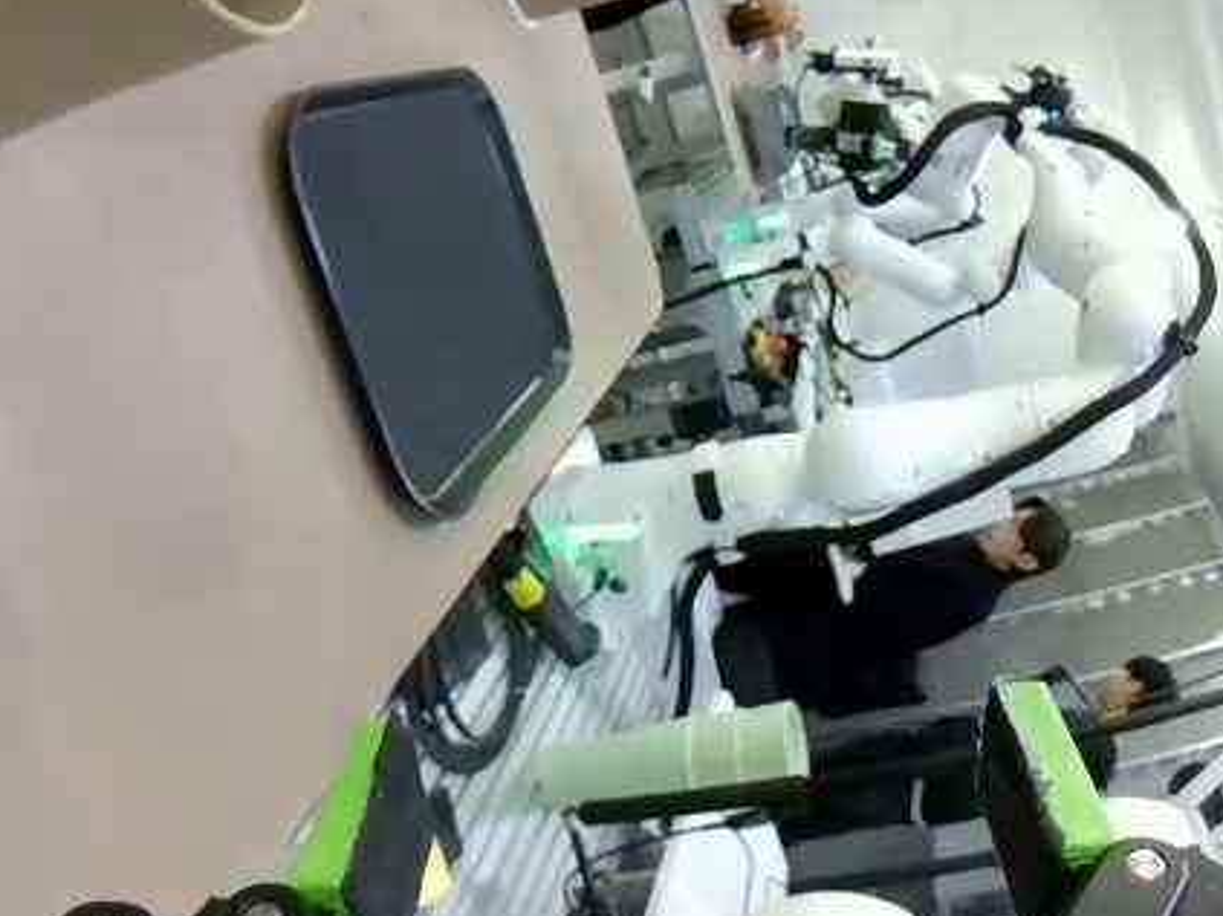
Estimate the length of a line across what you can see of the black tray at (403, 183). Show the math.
Physical size: about 26.4 cm
Edges: (366, 81), (497, 464)
Size in the image = sqrt((497 - 366)^2 + (464 - 81)^2) = 405 px
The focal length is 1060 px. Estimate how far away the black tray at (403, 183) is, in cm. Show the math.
Depth = focal length * physical size / size in the image = 1060 * 26.4 / 405 = 69.1 cm
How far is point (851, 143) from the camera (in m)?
1.224
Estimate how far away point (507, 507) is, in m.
0.710
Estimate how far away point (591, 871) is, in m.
0.907
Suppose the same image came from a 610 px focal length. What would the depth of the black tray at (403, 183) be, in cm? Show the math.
Depth = focal length * physical size / size in the image = 610 * 26.4 / 405 = 39.8 cm
